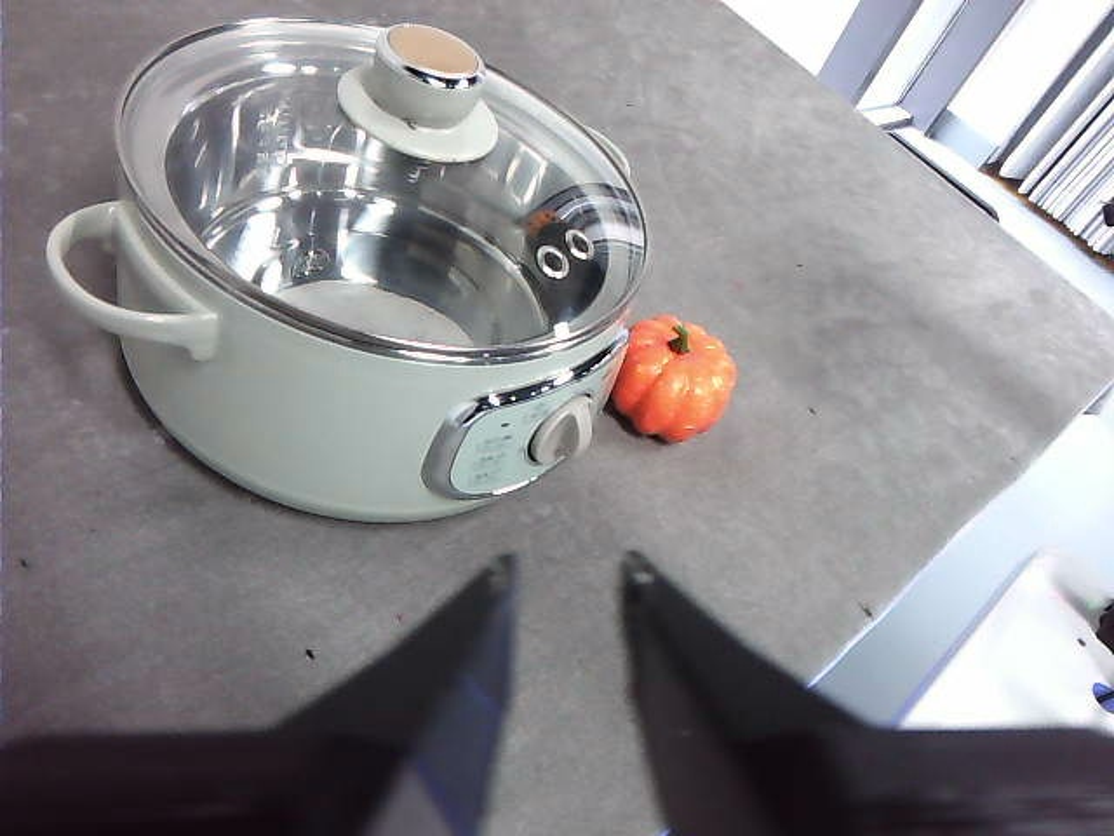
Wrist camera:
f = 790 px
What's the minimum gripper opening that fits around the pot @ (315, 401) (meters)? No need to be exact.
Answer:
about 0.23 meters
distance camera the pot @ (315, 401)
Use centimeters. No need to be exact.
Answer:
about 32 centimeters
